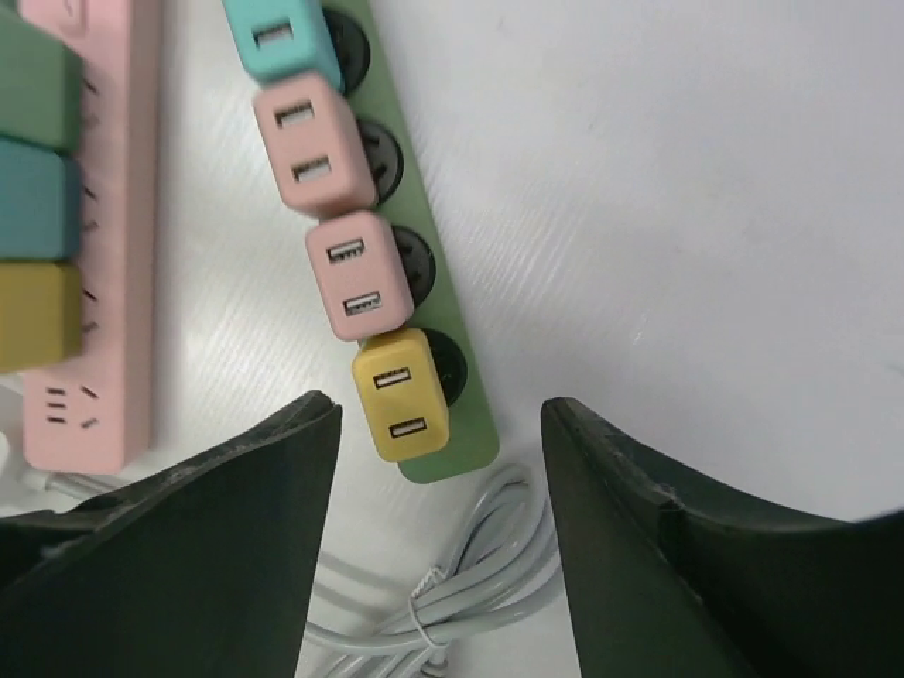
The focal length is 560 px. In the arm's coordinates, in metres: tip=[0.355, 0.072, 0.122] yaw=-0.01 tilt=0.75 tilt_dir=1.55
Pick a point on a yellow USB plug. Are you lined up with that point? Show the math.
Yellow USB plug: pixel (393, 367)
Where the gripper would land if it went straight down: (440, 372)
Error right in the picture ~ -0.015 m
Error up in the picture ~ 0.003 m
Picture right, in the arm's axes = (cos(yaw), sin(yaw)) = (cos(-0.01), sin(-0.01)) = (1.000, -0.010)
Picture up, in the arm's axes = (-sin(yaw), cos(yaw)) = (0.010, 1.000)
Move = error right * picture right + error up * picture up = -0.015 * (1.000, -0.010) + 0.003 * (0.010, 1.000) = (-0.015, 0.003) m
New position = tip + move = (0.355, 0.072) + (-0.015, 0.003) = (0.340, 0.075) m
Distance to move = sqrt((-0.015)**2 + 0.003**2) = 0.015 m
Lined up (within 0.02 m)? 0.015 < 0.02, so yes
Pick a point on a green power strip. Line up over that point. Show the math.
Green power strip: pixel (472, 448)
Where the gripper would land if it went straight down: (440, 372)
Error right in the picture ~ 0.013 m
Error up in the picture ~ -0.041 m
Picture right, in the arm's axes = (cos(yaw), sin(yaw)) = (cos(-0.01), sin(-0.01)) = (1.000, -0.010)
Picture up, in the arm's axes = (-sin(yaw), cos(yaw)) = (0.010, 1.000)
Move = error right * picture right + error up * picture up = 0.013 * (1.000, -0.010) + (-0.041) * (0.010, 1.000) = (0.013, -0.041) m
New position = tip + move = (0.355, 0.072) + (0.013, -0.041) = (0.368, 0.031) m
Distance to move = sqrt(0.013**2 + (-0.041)**2) = 0.043 m
Already lined up (within 0.02 m)? 0.043 >= 0.02, so no
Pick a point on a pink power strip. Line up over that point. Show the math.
Pink power strip: pixel (89, 401)
Where the gripper would land if it went straight down: (440, 372)
Error right in the picture ~ -0.150 m
Error up in the picture ~ -0.020 m
Picture right, in the arm's axes = (cos(yaw), sin(yaw)) = (cos(-0.01), sin(-0.01)) = (1.000, -0.010)
Picture up, in the arm's axes = (-sin(yaw), cos(yaw)) = (0.010, 1.000)
Move = error right * picture right + error up * picture up = -0.150 * (1.000, -0.010) + (-0.020) * (0.010, 1.000) = (-0.150, -0.018) m
New position = tip + move = (0.355, 0.072) + (-0.150, -0.018) = (0.205, 0.054) m
Distance to move = sqrt((-0.150)**2 + (-0.018)**2) = 0.151 m
Already lined up (within 0.02 m)? 0.151 >= 0.02, so no
